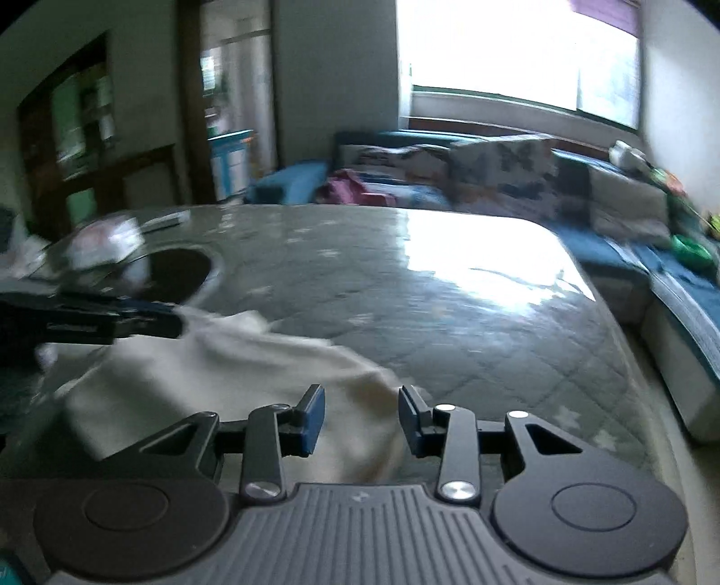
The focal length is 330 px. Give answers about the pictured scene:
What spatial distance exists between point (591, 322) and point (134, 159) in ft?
9.07

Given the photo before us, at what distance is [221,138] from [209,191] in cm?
67.7

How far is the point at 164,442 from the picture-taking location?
0.07m

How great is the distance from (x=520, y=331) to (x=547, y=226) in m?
1.50

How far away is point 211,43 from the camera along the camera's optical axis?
255.4cm

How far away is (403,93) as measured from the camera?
174.1 cm

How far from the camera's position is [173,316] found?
22.6 cm

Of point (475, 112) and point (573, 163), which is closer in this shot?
point (573, 163)

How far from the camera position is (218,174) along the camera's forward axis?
250.7 cm

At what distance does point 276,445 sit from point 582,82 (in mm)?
3122

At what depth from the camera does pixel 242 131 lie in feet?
9.76

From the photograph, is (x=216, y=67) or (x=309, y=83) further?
(x=216, y=67)

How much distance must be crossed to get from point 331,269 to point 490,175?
153.8 cm

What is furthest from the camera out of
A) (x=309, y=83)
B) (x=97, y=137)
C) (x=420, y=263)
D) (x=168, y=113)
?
(x=97, y=137)

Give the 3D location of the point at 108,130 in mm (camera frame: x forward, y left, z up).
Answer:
(2067, 2323, 1684)

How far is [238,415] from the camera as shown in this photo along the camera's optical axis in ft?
0.64

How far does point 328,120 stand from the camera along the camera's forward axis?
1.81 m

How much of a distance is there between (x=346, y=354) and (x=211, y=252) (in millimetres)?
348

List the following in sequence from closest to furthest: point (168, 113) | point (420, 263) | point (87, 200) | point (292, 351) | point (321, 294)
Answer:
point (292, 351) < point (321, 294) < point (420, 263) < point (168, 113) < point (87, 200)

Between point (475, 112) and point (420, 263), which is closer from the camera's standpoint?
point (420, 263)

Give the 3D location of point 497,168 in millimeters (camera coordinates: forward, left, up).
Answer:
(1554, -730, 770)

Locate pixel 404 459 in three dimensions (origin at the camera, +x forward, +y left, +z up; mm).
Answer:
(189, -27, -89)

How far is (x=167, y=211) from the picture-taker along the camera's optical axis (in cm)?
70.1
